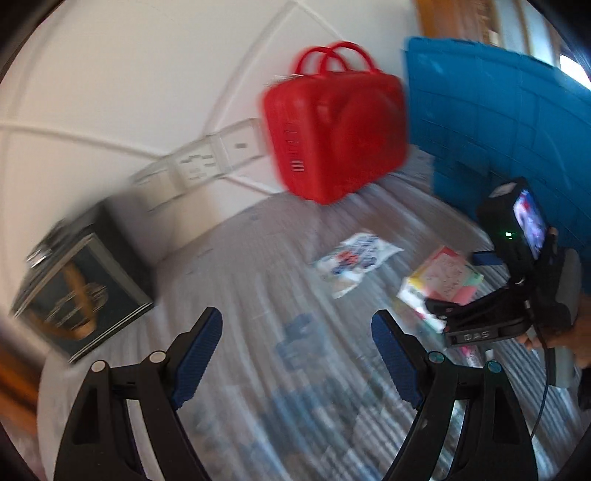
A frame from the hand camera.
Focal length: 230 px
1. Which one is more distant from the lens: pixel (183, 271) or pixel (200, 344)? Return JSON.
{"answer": "pixel (183, 271)"}
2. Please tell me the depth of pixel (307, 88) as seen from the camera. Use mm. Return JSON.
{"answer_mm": 264}
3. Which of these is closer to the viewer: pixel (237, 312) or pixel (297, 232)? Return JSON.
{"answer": "pixel (237, 312)"}
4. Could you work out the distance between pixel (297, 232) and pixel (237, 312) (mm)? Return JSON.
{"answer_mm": 164}
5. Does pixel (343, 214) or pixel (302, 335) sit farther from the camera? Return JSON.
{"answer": "pixel (343, 214)"}
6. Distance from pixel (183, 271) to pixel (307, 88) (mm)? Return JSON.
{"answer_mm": 357}
